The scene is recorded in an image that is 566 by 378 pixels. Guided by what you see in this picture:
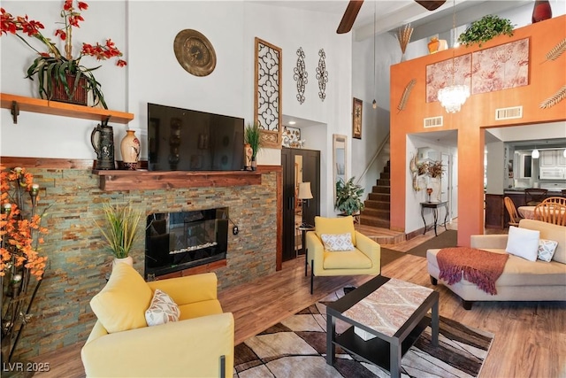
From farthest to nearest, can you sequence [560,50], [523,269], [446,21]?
1. [446,21]
2. [560,50]
3. [523,269]

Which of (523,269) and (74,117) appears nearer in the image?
(74,117)

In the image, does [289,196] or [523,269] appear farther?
[289,196]

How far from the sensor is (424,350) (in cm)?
222

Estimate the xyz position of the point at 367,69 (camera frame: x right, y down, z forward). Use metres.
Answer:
(2.19, -3.10, 6.97)

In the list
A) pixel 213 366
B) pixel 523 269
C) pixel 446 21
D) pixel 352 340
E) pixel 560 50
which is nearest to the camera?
pixel 213 366

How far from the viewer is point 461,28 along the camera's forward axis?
749 cm

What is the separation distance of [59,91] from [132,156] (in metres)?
0.69

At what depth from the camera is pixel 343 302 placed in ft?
7.12

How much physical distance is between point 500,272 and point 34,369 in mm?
4240

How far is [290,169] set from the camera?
4.53m

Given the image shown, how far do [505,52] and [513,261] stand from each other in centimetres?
367

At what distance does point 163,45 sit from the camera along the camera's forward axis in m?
2.79

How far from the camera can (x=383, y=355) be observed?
189 cm

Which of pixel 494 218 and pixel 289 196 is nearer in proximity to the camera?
pixel 289 196

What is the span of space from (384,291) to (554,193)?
730cm

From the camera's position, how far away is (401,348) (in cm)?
196

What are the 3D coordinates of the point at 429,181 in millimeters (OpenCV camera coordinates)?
(3544, -171, 6504)

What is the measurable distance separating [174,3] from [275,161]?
7.27 ft

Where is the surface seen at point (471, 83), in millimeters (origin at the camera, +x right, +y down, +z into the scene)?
(3430, -1912, 4879)

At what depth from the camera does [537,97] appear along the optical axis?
426 cm

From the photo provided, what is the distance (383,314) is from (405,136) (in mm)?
4701

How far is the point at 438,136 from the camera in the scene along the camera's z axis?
19.7 ft
